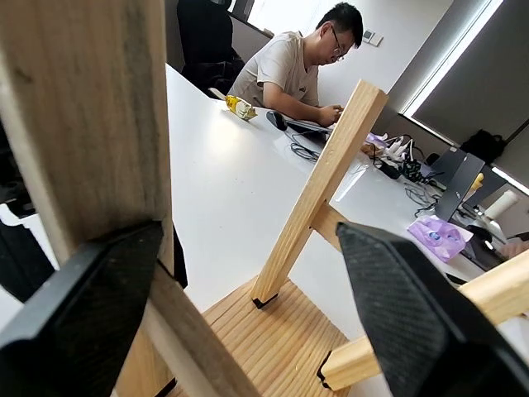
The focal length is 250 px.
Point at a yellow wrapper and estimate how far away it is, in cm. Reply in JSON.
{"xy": [237, 105], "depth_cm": 75.4}
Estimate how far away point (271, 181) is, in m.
0.533
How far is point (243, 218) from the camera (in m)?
0.390
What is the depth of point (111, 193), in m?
0.079
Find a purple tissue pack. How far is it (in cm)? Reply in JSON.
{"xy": [445, 239], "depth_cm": 63.5}
